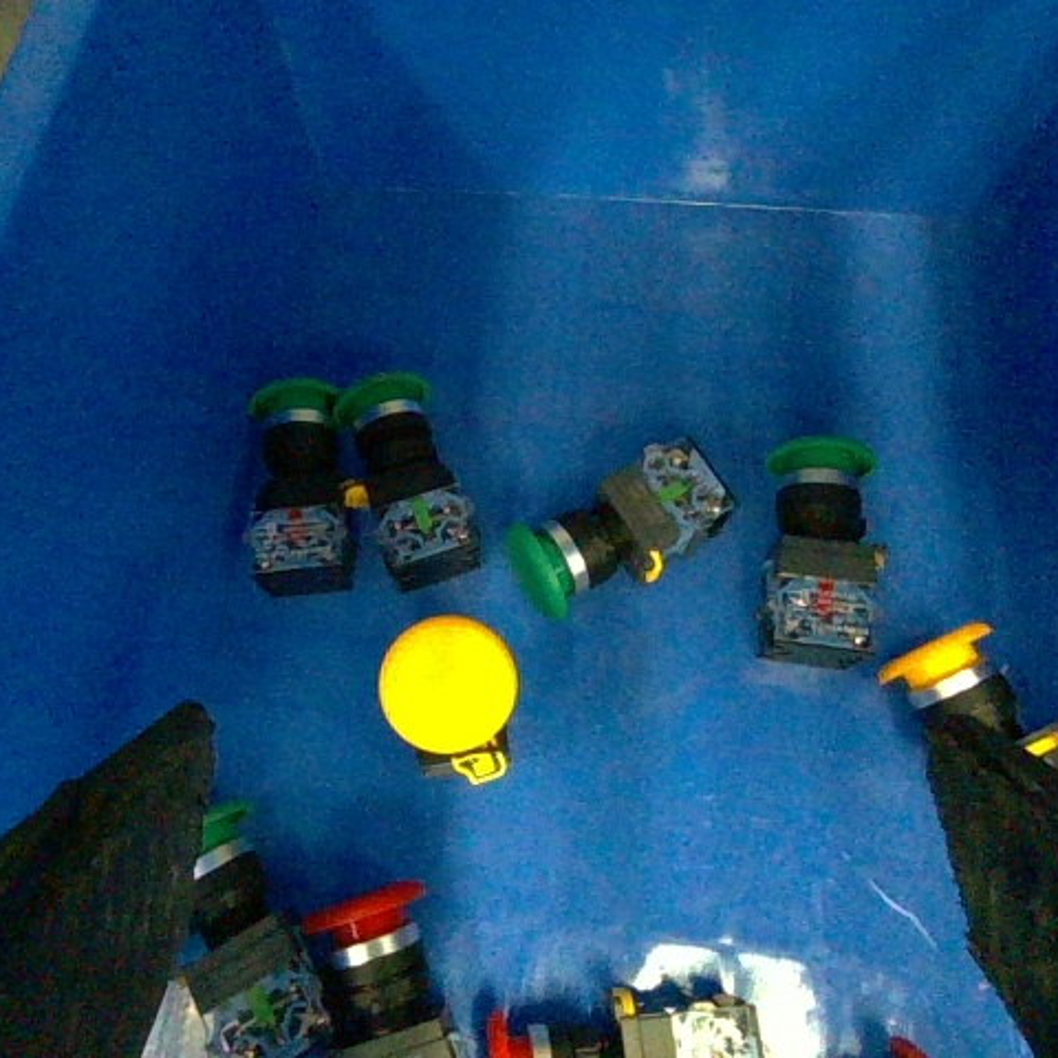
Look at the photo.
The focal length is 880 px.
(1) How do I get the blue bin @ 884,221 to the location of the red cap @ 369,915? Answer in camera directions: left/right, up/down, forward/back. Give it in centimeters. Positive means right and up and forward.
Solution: -21.7, -25.5, -14.3
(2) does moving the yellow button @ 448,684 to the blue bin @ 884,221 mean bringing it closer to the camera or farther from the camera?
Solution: farther
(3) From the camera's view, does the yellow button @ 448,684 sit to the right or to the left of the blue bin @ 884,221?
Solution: left
